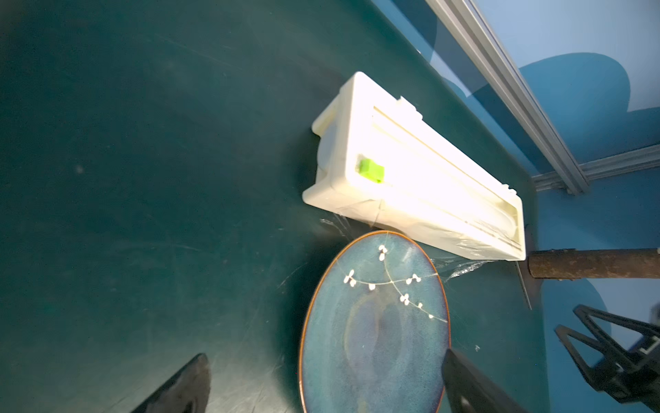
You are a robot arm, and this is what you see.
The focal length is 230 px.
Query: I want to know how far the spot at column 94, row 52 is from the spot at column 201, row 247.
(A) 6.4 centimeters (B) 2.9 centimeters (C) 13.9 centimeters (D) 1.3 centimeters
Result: C
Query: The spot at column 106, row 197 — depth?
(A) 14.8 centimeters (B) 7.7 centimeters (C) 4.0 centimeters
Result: A
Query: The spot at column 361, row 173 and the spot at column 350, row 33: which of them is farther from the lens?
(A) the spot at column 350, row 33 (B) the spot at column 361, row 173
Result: A
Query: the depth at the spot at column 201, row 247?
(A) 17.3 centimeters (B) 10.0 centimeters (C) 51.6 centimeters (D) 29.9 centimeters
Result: A
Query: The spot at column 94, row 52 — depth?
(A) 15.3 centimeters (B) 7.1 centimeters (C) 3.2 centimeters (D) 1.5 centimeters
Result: A
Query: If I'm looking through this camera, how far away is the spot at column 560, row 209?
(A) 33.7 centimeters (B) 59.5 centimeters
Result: B
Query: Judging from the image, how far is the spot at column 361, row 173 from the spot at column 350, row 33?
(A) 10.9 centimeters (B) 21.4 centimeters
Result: B
